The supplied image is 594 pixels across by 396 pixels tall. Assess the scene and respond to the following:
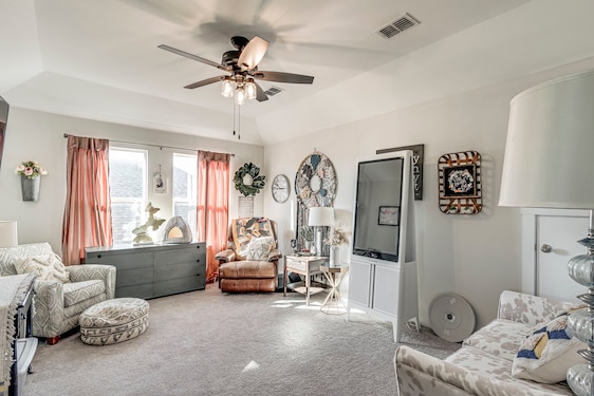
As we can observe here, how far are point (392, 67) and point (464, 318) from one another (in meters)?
2.61

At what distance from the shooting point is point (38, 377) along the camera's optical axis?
2377 millimetres

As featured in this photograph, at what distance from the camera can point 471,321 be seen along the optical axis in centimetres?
275

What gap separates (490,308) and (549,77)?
208cm

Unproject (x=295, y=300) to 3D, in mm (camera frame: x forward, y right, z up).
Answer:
(4130, -10, -1419)

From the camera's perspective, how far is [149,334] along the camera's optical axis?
10.2 ft

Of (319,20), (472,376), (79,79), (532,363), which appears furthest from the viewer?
(79,79)

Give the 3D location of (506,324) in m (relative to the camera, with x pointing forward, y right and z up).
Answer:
(2.10, 1.54, -0.93)

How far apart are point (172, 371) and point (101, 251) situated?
2162mm

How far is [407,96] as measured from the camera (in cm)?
331

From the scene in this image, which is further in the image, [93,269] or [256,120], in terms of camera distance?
[256,120]

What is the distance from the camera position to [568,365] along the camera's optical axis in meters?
1.30

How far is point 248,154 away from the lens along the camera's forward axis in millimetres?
5707

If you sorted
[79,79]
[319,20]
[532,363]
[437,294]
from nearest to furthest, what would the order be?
1. [532,363]
2. [319,20]
3. [437,294]
4. [79,79]

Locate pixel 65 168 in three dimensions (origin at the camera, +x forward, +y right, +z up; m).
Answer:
(4.04, -2.98, 0.38)

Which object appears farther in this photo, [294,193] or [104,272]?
[294,193]

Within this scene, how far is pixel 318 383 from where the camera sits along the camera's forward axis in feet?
7.28

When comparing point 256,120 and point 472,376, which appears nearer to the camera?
point 472,376

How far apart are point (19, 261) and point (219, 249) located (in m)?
2.57

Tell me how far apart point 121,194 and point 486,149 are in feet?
15.5

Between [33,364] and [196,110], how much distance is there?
3468mm

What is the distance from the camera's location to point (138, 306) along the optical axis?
314 cm

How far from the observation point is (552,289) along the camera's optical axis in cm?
233
